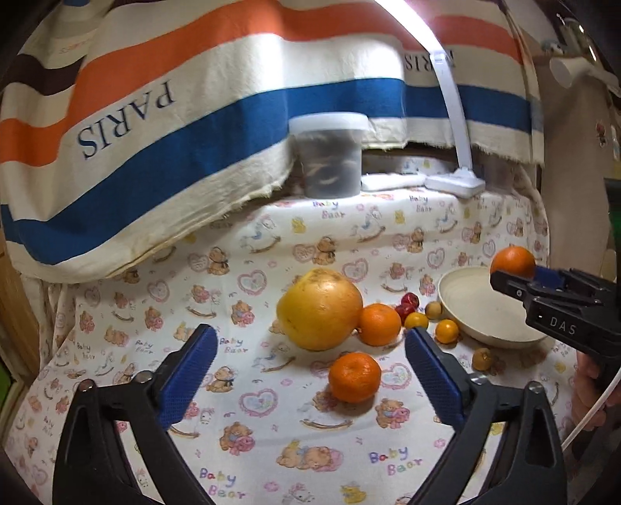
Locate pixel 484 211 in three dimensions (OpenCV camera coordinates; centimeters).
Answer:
(29.7, -8.0, 31.8)

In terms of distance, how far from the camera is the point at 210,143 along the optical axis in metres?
0.206

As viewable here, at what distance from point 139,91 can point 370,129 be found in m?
0.308

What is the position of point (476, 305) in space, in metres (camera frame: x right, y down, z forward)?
(0.238, 0.065, 0.273)

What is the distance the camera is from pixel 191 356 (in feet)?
0.263

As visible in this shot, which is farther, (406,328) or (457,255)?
(457,255)

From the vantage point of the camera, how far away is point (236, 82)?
18.8 cm

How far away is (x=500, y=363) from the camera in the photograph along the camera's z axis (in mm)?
180

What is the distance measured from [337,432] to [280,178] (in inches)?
10.53

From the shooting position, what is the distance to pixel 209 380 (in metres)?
0.211

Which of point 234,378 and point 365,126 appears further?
point 365,126

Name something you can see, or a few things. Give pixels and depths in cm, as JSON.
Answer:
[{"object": "striped cloth", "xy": [155, 117], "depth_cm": 17.7}, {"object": "mandarin", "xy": [354, 376], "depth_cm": 17.3}, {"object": "lidded plastic tub", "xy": [329, 155], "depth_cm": 26.8}, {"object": "bowl", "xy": [466, 299], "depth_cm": 29.0}, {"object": "big yellow grapefruit", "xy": [320, 309], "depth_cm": 21.2}]

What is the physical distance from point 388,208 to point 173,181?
253 millimetres

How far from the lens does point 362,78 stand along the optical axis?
0.262 m

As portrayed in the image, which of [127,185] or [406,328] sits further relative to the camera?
[406,328]

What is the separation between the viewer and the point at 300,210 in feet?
0.895

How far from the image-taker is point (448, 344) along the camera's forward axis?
227 mm

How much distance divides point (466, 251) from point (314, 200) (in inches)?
10.42
